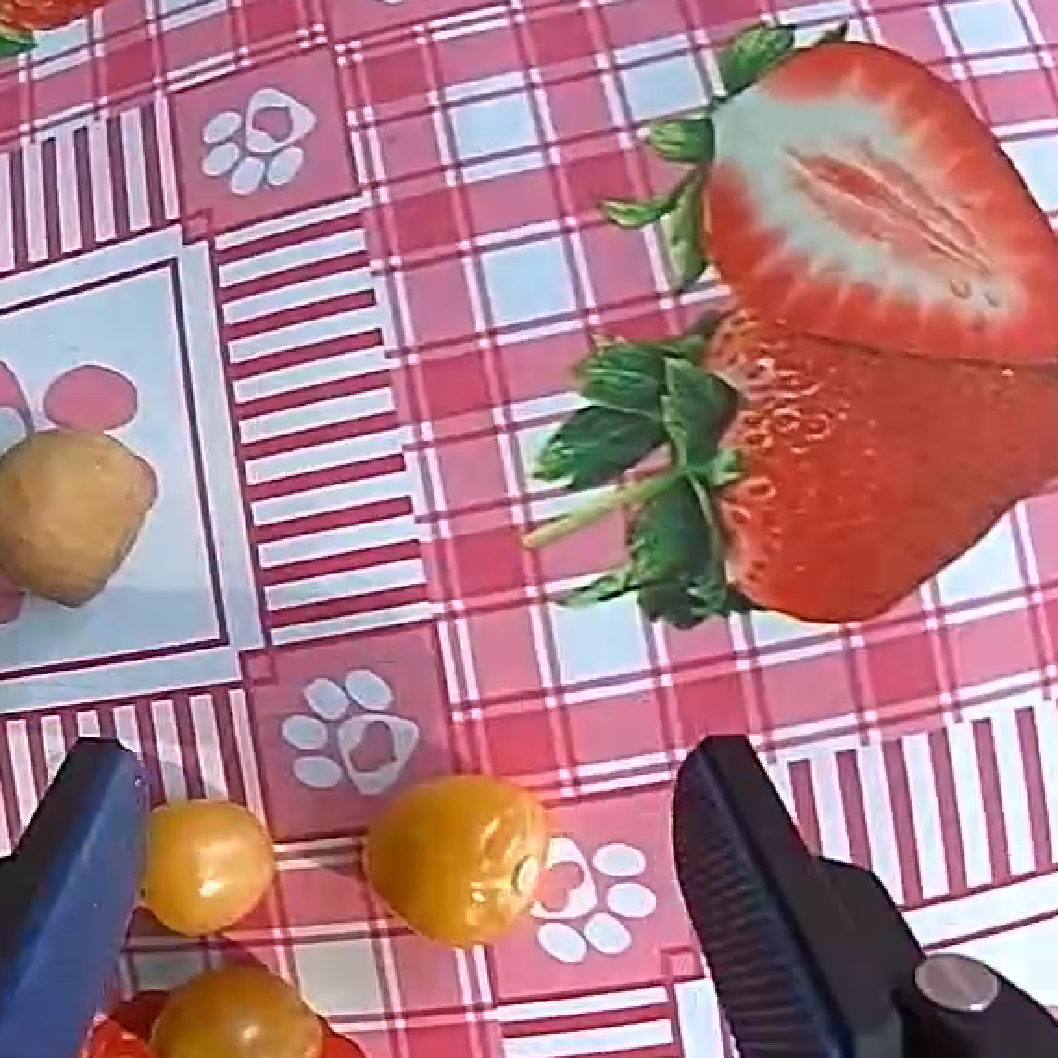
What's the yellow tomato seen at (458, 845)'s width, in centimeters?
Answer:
2.2 cm
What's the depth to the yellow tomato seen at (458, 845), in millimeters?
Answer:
137 mm
